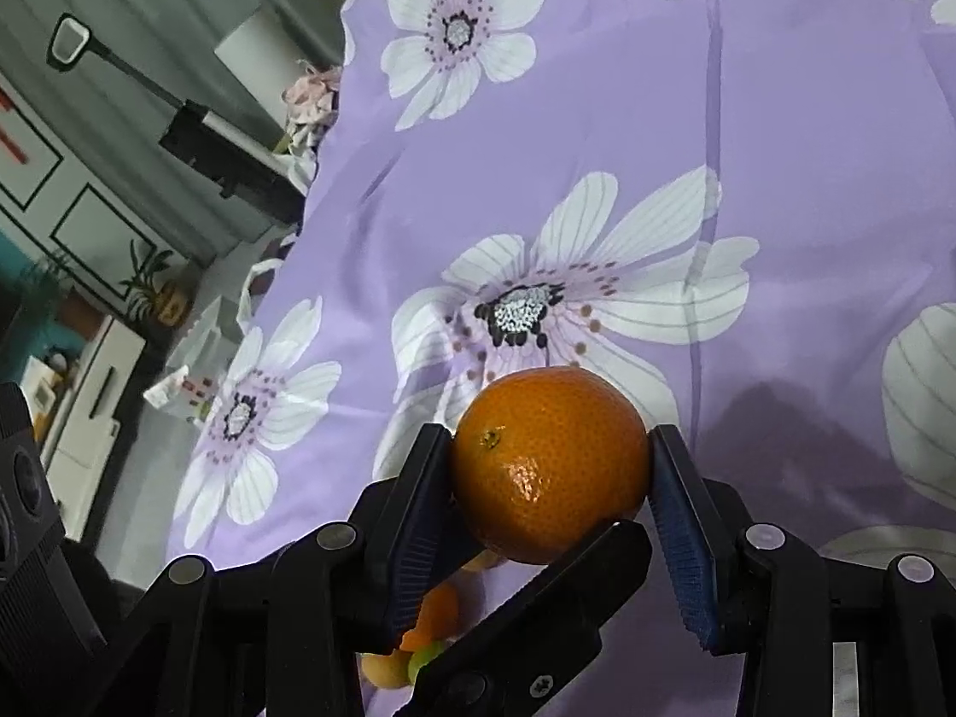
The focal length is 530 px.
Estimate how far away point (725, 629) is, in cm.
6.3
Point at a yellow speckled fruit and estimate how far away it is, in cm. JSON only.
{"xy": [384, 670], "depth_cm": 19.0}
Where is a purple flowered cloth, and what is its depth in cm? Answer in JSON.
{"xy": [759, 107], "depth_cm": 31.5}
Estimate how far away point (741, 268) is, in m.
0.23
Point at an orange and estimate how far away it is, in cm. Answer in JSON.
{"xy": [550, 446], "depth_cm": 10.0}
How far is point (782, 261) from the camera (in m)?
0.22
